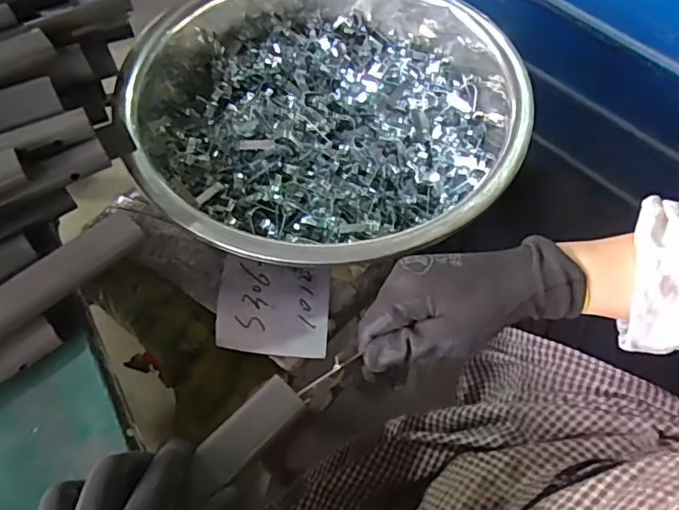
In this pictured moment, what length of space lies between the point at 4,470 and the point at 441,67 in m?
0.532

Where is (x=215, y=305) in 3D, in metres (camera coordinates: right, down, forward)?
(-0.114, 0.046, 0.519)

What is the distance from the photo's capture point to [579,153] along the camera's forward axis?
969mm

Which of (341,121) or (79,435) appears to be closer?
(79,435)

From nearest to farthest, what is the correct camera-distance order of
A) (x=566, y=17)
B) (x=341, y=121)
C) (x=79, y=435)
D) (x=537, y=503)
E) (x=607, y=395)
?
1. (x=79, y=435)
2. (x=537, y=503)
3. (x=607, y=395)
4. (x=341, y=121)
5. (x=566, y=17)

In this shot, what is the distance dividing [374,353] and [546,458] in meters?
0.191

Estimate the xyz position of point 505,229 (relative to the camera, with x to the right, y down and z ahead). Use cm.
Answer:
(32.4, -4.9, 107.0)

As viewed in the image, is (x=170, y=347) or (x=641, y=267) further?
(x=170, y=347)

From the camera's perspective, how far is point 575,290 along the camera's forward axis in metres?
0.352

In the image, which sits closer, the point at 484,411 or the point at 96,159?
the point at 96,159

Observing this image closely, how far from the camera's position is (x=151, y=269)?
540 mm

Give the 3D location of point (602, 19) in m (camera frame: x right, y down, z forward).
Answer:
(0.383, -0.343, 0.787)

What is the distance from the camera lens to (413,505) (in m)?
0.522

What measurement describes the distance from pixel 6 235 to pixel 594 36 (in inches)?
31.67

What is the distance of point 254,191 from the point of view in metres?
0.531

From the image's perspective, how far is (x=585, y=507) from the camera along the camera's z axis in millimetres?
353

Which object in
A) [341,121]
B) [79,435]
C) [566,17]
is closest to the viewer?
[79,435]

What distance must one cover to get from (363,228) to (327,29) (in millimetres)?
275

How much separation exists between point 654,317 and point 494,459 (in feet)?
0.613

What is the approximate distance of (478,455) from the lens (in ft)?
1.565

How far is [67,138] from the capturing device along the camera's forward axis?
1.344 feet

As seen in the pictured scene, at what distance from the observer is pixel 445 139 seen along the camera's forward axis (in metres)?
0.566

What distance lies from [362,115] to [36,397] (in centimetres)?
39.4
